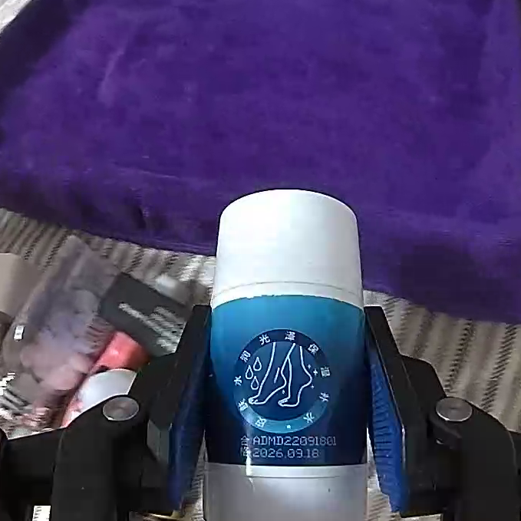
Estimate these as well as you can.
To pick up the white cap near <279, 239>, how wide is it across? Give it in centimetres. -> 3.2
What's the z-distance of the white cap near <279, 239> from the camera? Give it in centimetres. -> 10.1
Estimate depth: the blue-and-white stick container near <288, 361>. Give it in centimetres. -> 8.8
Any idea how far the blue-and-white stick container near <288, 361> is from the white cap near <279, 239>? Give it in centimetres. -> 2.6
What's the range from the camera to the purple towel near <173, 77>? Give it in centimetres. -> 26.0
